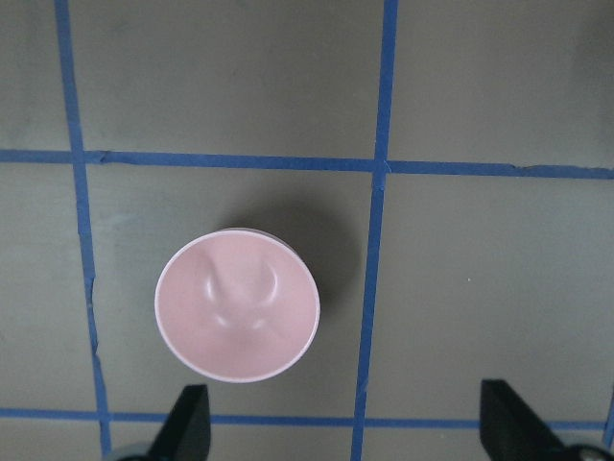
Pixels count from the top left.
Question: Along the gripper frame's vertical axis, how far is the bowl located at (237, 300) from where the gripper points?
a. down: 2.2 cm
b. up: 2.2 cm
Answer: a. down: 2.2 cm

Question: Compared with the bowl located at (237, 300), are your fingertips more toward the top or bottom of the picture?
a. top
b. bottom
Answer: b. bottom

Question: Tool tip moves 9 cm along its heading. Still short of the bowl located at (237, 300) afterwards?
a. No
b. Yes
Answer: b. Yes

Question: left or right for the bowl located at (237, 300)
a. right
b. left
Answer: b. left

